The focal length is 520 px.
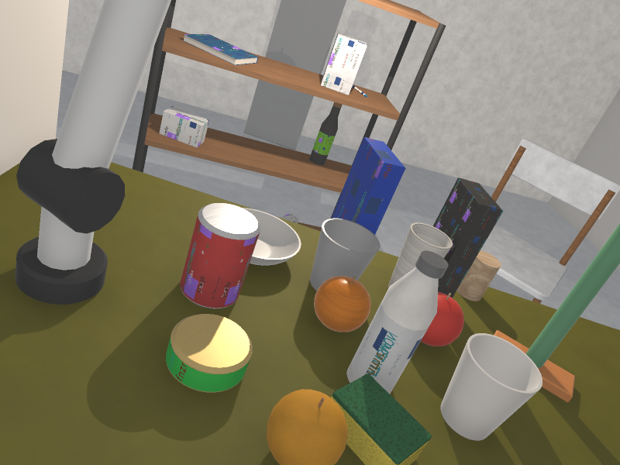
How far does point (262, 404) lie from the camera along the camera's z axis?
20.80 inches

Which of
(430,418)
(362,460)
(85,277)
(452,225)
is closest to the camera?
(362,460)

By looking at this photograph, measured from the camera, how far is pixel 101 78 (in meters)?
0.473

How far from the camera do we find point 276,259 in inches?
27.68

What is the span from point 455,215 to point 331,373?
318 millimetres

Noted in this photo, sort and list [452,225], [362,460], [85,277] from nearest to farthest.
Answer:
[362,460]
[85,277]
[452,225]

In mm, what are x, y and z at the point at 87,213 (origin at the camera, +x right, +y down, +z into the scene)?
(-218, -19, 511)

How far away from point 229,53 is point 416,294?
47.44 inches

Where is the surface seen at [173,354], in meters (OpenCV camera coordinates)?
(-0.133, 0.120, 0.510)

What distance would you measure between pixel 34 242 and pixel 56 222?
7.5cm

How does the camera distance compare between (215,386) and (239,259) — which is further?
(239,259)

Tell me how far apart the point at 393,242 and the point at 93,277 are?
2.451m

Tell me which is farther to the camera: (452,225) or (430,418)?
(452,225)

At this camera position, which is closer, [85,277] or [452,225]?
[85,277]

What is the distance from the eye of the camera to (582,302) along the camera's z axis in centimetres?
66.6

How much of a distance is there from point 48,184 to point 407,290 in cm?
36.5

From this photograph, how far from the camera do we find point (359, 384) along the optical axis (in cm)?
54.4

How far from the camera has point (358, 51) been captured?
158.6 cm

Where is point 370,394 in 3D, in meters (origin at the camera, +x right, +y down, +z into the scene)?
(0.062, 0.167, 0.537)

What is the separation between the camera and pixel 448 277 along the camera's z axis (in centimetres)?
77.7

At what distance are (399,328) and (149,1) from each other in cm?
39.2

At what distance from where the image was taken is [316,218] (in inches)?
112.12

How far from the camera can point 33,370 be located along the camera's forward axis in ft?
1.559
